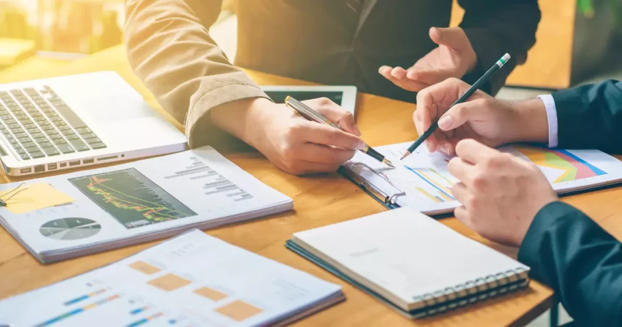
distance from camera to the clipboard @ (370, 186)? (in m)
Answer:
Approx. 1.017 metres.
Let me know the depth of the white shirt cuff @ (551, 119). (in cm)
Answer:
Approx. 113.6 centimetres.
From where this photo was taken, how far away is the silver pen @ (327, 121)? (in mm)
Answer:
Approx. 1068 millimetres.
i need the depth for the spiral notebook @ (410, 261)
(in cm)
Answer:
Approx. 86.4 centimetres.
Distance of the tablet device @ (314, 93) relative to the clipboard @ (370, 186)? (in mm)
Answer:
Approx. 257 millimetres.
